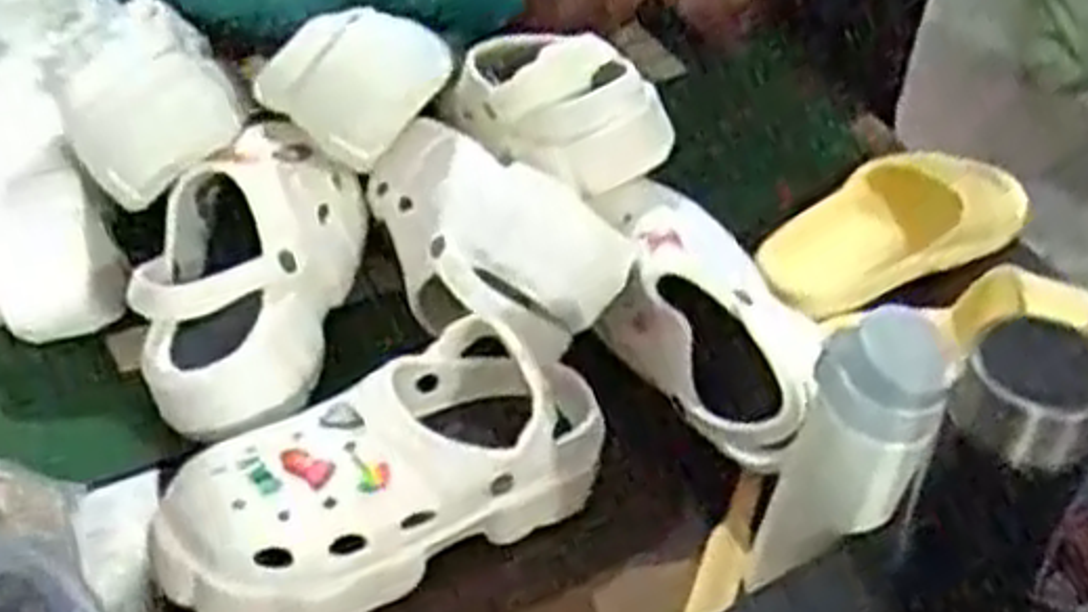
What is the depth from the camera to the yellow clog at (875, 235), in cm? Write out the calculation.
Opposite edges: (764, 278), (1011, 174)
True size across the view ~ 20.6 cm
Apparent size = sqrt((1011 - 764)**2 + (278 - 174)**2) = 268 px
Focal length ~ 1410 px
Distance = focal length * true size / apparent size = 1410 * 20.6 / 268 = 108.4 cm
